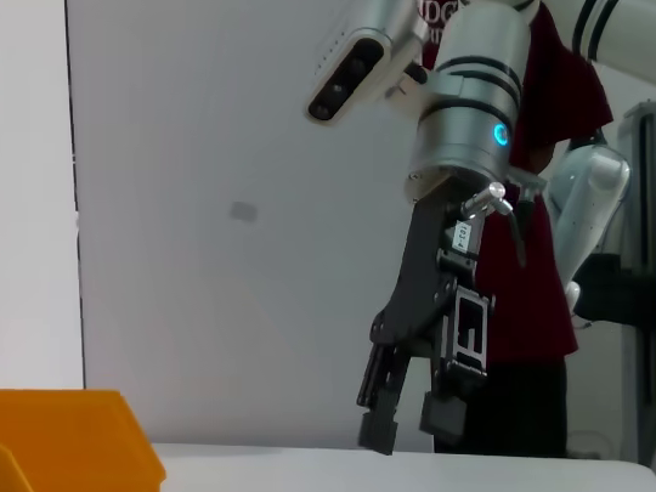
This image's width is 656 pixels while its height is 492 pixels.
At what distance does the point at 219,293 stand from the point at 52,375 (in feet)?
0.647

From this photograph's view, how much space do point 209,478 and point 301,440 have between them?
0.146m

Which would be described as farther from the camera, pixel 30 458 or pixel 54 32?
pixel 54 32

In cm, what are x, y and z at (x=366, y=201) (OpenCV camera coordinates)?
(4.2, -4.9, 81.5)

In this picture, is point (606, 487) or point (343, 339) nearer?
point (606, 487)

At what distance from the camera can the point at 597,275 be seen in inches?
75.06

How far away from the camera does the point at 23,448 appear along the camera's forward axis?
53.5cm

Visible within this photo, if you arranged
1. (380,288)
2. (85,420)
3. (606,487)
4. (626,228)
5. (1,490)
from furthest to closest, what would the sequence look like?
(626,228), (380,288), (606,487), (85,420), (1,490)

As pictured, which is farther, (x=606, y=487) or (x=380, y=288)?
(x=380, y=288)

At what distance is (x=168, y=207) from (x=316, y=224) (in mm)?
171

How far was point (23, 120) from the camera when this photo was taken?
0.749 metres

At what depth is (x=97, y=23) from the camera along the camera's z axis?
0.840 metres

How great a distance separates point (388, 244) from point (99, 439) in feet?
1.288

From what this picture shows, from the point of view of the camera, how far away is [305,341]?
0.822 meters

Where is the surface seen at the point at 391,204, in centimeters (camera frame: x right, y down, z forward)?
(7.0, -4.5, 81.2)

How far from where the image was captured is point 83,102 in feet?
2.767

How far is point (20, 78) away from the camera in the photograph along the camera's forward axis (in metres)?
0.746

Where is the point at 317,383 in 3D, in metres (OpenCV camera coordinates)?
(-0.012, 0.153, 0.822)

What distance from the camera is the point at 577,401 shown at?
2.021 meters

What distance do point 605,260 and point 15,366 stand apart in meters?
1.549

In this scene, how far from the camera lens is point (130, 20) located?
2.744 ft

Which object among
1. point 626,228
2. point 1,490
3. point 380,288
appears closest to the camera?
point 1,490

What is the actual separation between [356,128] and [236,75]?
147 mm
